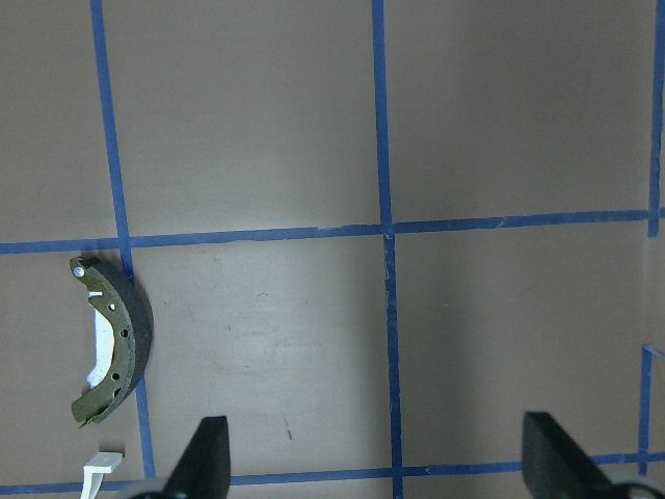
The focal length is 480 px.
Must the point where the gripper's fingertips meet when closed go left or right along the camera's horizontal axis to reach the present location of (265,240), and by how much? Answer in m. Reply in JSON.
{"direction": "left", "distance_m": 0.076}

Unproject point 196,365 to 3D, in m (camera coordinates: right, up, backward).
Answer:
(-0.131, -0.108, -0.456)

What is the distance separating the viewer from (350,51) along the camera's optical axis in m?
0.417

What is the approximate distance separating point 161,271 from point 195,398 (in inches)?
4.97

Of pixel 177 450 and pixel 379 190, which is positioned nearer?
pixel 379 190

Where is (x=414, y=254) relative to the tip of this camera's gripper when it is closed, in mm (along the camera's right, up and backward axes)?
(60, 55, -282)

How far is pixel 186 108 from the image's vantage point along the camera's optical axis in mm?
423

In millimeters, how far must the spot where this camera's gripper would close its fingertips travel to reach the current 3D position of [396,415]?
324

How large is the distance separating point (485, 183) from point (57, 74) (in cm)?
38.9

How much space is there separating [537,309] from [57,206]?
0.450m

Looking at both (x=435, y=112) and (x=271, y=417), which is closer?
(x=435, y=112)

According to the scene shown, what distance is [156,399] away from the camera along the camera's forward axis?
46.1 centimetres

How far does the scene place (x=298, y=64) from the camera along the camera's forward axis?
0.418m

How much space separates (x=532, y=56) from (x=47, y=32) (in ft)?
1.379

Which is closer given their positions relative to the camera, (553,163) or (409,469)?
(553,163)

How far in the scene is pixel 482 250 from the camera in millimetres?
442

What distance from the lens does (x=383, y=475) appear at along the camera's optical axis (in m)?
0.473

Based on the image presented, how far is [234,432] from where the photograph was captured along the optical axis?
18.37 inches

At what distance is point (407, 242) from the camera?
44.1 centimetres

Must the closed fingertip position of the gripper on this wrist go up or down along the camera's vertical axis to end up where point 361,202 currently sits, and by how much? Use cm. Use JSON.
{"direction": "up", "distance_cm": 10.2}

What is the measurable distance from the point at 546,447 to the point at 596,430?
0.411 metres

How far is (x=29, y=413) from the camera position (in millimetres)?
462

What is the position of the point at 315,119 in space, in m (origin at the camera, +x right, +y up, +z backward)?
(-0.018, 0.117, -0.425)

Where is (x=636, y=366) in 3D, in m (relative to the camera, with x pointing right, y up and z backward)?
(0.287, -0.110, -0.458)

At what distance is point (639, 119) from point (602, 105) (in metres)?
0.036
